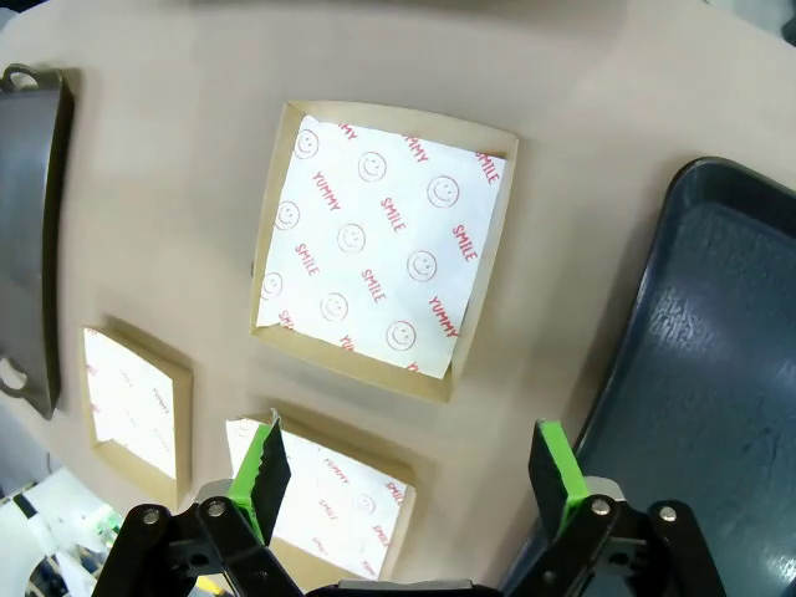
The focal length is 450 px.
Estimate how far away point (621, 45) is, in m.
0.192
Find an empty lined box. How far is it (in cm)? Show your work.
Position in the image: (387, 248)
Opposite edges: (348, 375), (405, 110)
Size in the image = sqrt((405 - 348)**2 + (375 - 110)**2) = 271 px
Real size ~ 15.2 cm
Distance = focal length * real size / size in the image = 450 * 15.2 / 271 = 25.2 cm
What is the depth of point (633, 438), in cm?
23.3
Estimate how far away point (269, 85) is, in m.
0.257
